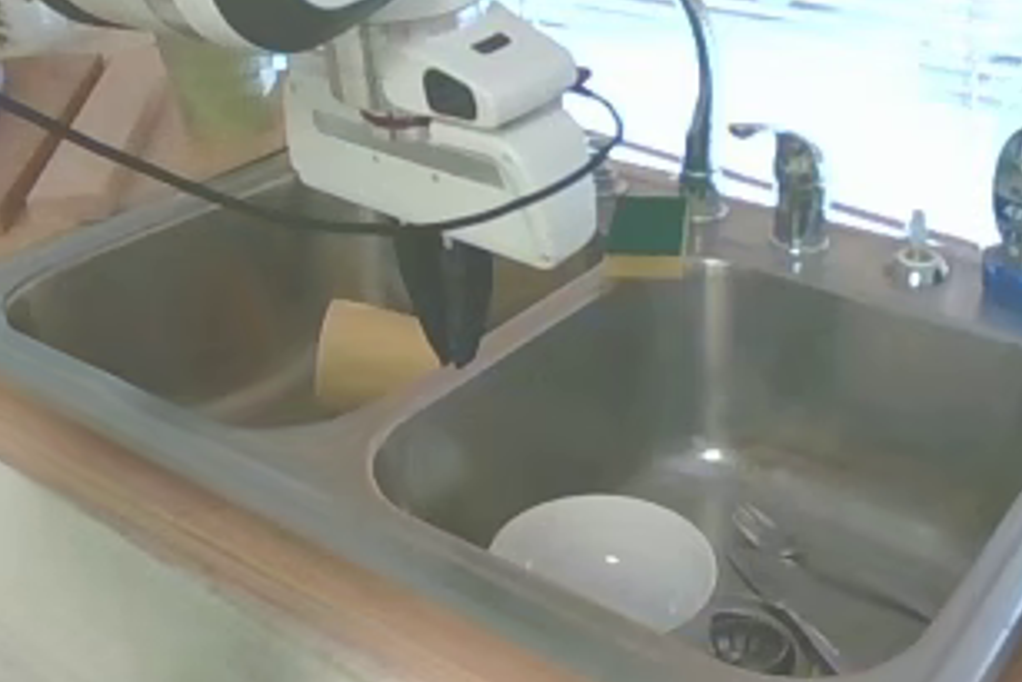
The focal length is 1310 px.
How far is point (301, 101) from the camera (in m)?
0.718
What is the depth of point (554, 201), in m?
0.633
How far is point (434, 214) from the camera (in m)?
0.685
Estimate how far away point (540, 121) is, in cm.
63.2
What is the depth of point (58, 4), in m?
0.593
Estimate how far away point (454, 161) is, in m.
0.661
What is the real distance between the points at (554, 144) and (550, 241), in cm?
4.7
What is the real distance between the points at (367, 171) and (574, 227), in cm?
13.3
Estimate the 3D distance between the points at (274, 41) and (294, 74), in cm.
17.8
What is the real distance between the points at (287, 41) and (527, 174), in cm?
13.1
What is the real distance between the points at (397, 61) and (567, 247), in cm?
12.2
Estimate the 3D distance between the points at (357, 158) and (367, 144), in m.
0.014
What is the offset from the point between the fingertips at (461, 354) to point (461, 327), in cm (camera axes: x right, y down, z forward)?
0.5, -1.8, -3.1
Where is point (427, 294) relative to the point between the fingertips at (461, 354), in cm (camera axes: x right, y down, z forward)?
-1.5, -3.6, -2.5
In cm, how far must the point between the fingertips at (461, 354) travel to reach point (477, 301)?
4.9
